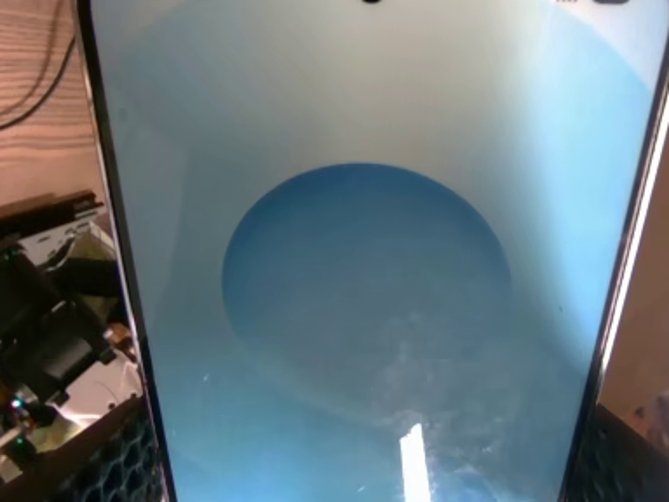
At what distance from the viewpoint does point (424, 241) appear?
0.077 m

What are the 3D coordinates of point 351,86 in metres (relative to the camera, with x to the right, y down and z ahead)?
(0.002, -0.020, 0.068)

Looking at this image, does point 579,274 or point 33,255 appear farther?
point 33,255

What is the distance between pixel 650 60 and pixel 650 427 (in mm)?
2873

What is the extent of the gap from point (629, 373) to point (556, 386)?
969mm

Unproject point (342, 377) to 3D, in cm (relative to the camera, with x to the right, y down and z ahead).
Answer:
(0.1, 1.9, 8.7)

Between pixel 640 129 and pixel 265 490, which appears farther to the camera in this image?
pixel 265 490

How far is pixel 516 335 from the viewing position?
81mm

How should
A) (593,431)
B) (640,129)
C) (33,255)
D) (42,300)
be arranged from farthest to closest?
(33,255) > (42,300) > (593,431) > (640,129)

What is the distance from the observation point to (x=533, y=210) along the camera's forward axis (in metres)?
0.072

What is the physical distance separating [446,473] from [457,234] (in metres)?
0.043

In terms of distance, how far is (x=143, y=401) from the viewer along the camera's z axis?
0.093m

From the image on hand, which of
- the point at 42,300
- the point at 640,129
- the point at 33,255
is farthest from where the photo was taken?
the point at 33,255

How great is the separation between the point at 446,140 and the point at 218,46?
0.098 feet

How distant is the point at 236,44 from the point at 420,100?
2.3 centimetres

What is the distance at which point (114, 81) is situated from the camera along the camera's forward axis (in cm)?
7.1

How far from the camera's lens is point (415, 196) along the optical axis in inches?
2.90

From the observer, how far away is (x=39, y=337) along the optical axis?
49.7 cm

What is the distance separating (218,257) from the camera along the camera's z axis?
3.17 inches

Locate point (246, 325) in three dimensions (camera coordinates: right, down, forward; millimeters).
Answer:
(-13, 11, 85)

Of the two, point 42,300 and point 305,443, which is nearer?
point 305,443

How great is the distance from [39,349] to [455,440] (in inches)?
18.92

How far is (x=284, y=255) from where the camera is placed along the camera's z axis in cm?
8.0
